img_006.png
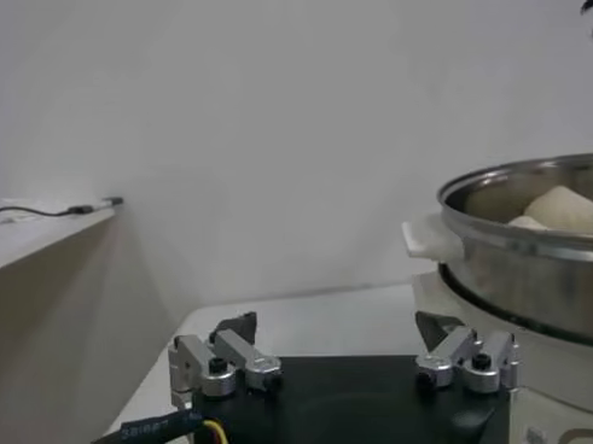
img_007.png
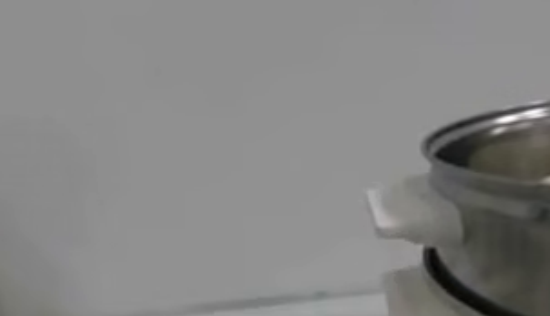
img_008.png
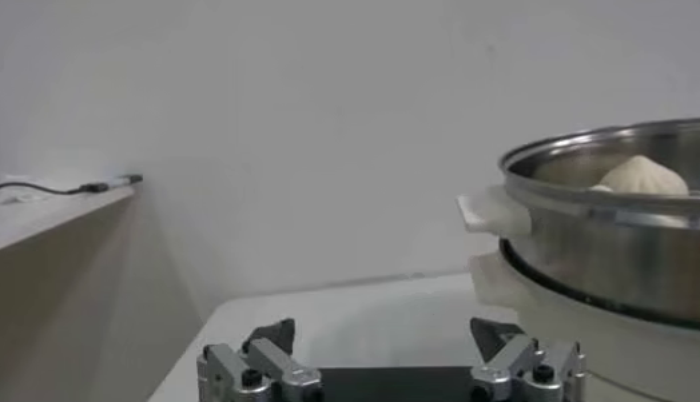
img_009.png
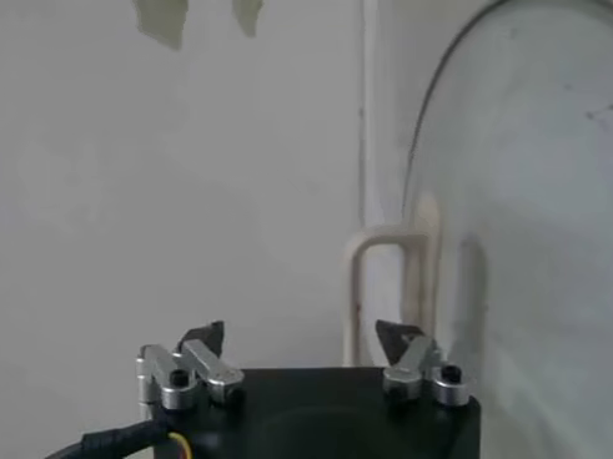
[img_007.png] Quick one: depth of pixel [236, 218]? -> About 26.7 inches.
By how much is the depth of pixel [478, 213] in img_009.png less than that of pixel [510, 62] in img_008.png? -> 14.8 inches.
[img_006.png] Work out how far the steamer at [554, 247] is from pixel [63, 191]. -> About 29.4 inches.
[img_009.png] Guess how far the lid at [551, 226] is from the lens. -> About 6.5 inches.
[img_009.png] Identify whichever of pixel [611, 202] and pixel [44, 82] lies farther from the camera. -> Pixel [44, 82].
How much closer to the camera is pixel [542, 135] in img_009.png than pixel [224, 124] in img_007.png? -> 19.2 inches.
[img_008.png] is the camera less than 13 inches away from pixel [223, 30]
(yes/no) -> No.
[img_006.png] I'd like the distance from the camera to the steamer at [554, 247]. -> About 9.3 inches.
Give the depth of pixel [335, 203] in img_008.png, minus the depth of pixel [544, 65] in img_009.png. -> 20.0 inches.
